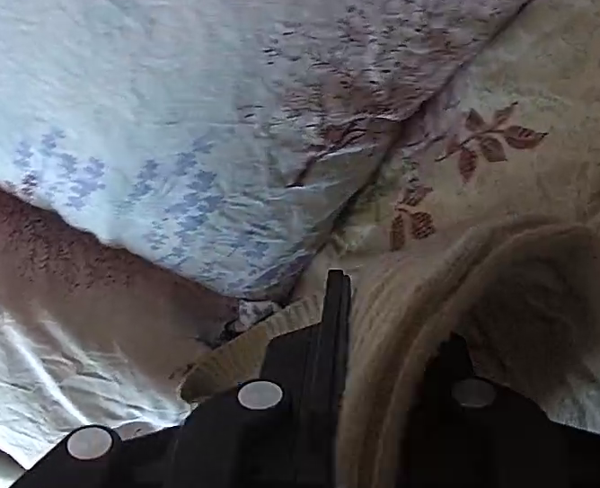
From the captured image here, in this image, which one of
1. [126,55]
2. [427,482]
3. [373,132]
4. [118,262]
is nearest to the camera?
[427,482]

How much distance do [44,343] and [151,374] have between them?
0.08 m

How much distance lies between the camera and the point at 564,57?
0.17 metres

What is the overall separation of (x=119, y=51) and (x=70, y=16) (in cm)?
2.2

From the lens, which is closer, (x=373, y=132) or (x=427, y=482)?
(x=427, y=482)

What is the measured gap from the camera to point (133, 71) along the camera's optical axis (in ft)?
0.60

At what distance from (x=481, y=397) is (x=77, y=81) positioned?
17.8 centimetres

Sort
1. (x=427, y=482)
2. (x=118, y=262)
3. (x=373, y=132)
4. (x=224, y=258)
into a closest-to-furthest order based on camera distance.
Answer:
(x=427, y=482), (x=373, y=132), (x=224, y=258), (x=118, y=262)

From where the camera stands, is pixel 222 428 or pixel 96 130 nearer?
pixel 222 428

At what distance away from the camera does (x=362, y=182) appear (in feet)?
0.89

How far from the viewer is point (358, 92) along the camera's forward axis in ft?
0.67

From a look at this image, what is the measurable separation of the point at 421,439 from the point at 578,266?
0.05m

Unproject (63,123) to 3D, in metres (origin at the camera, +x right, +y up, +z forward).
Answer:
(-0.100, 0.046, 0.213)

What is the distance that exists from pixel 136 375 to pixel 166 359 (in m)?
0.03

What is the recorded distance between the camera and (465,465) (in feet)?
0.24

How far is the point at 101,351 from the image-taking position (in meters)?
0.36

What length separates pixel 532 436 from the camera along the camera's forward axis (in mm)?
70

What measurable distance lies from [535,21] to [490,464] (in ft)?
0.57

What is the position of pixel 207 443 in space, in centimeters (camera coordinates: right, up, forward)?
(-1.3, -2.8, 7.4)

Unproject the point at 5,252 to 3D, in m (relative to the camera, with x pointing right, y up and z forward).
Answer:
(-0.192, -0.012, 0.326)

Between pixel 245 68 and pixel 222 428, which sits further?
pixel 245 68

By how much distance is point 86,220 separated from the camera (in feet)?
0.95

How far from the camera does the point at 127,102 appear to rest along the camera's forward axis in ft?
0.65
